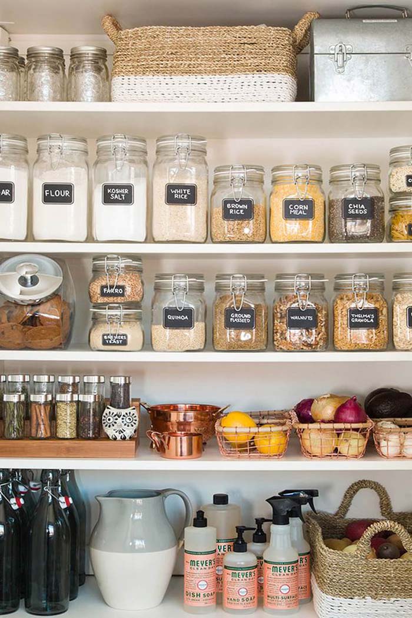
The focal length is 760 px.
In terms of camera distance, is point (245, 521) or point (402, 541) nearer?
point (402, 541)

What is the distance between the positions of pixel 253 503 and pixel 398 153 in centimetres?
102

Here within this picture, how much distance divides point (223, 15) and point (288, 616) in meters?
1.52

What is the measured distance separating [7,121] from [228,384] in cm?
91

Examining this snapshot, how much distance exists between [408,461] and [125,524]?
0.71m

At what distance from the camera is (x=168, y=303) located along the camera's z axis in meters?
1.88

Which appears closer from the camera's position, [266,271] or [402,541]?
[402,541]

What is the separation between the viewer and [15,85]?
1.90m

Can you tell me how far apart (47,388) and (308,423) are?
0.67m

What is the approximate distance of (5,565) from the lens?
1827 millimetres

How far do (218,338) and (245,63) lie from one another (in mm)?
668

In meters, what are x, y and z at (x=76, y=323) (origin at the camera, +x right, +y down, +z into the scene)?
(-0.36, 0.04, 2.12)

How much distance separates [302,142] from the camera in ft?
6.98

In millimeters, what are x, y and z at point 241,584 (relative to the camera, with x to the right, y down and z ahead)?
(85, 662, 1825)

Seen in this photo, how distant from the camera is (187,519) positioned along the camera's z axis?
1.96 metres

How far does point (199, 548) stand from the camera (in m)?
1.83

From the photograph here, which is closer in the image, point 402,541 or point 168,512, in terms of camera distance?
point 402,541

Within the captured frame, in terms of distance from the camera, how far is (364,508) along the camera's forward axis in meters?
2.12

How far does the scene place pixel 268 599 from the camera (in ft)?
6.00

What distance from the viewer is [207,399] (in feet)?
6.98

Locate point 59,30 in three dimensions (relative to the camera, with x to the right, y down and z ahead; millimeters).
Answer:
(-403, -768, 2094)
